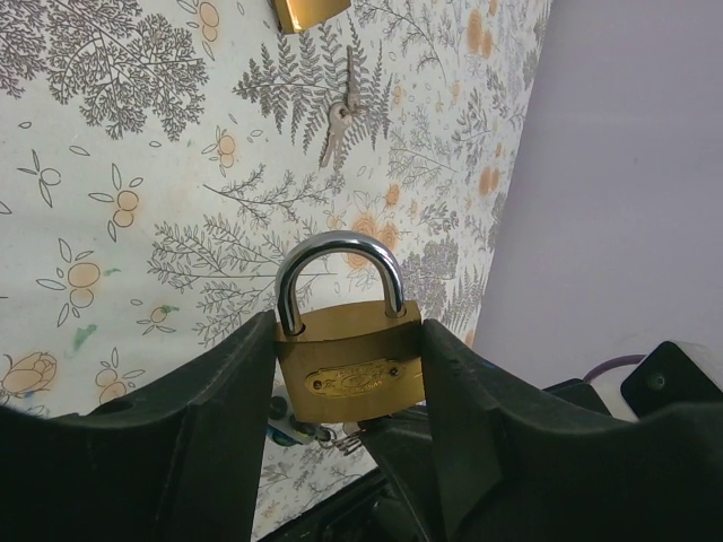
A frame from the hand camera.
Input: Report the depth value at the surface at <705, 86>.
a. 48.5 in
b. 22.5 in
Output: b
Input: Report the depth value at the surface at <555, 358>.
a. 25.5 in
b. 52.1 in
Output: a
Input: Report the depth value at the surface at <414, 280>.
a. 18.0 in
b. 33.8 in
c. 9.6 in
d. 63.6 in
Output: a
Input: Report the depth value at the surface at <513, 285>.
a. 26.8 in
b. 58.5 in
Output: a
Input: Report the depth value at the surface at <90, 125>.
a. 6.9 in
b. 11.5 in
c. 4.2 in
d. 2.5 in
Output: a
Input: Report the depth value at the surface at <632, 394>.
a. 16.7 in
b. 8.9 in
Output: b
